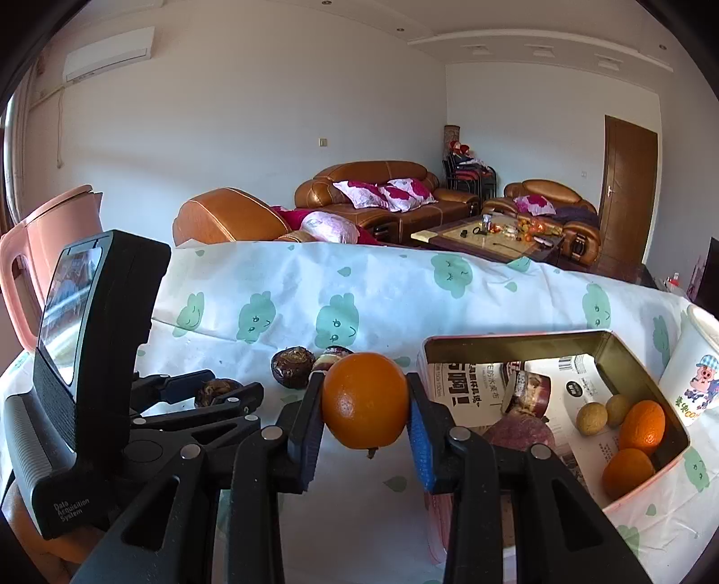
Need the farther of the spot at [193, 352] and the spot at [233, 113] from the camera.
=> the spot at [233, 113]
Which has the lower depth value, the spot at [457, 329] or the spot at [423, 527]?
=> the spot at [423, 527]
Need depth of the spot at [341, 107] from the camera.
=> 2.41 meters
